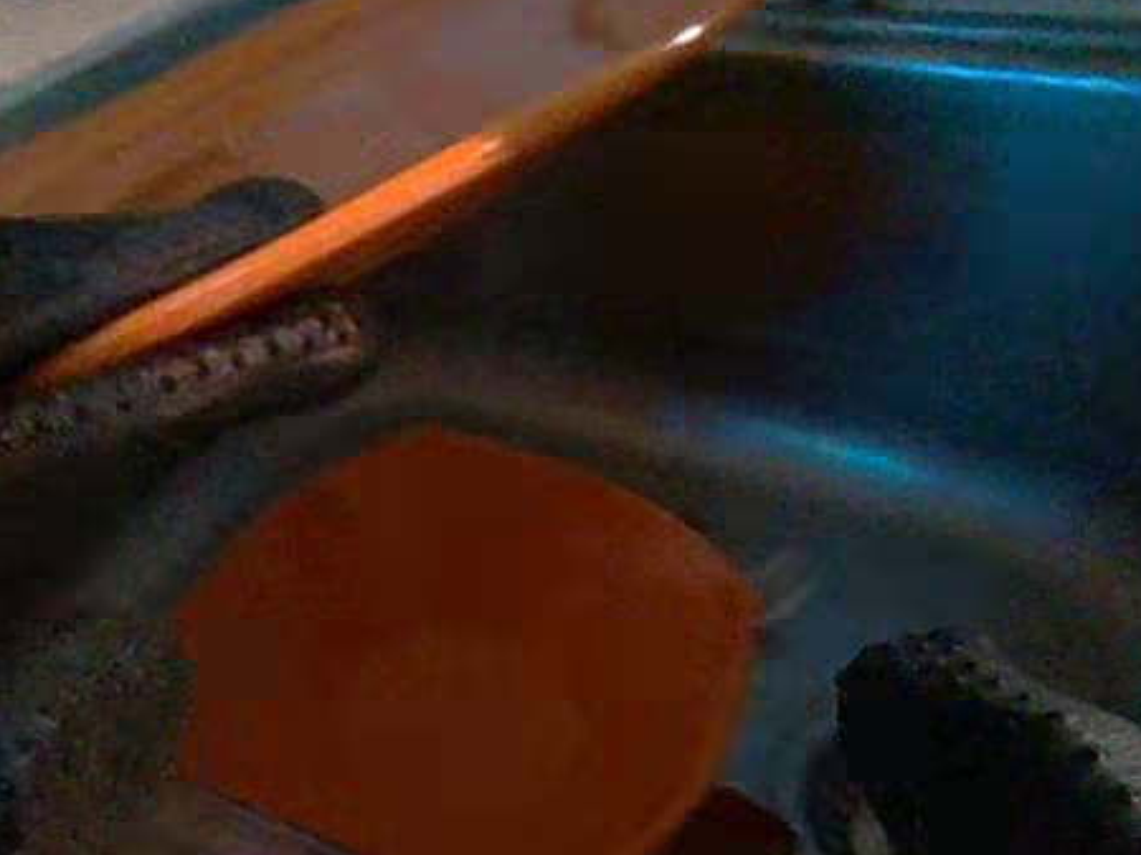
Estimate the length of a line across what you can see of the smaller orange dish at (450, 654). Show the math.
Real size ≈ 19.8 cm
Edges: (216, 566), (724, 758)
Apparent size = √((724 - 216)² + (758 - 566)²) = 543 px
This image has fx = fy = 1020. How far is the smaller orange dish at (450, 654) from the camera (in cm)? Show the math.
Distance = focal length × real size / apparent size = 1020 × 19.8 / 543 = 37.2 cm
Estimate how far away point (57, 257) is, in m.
0.11
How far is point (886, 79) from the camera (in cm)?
36.3
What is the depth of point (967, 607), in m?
0.41
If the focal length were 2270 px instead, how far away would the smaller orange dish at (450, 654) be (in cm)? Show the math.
Distance = focal length × real size / apparent size = 2270 × 19.8 / 543 = 82.8 cm
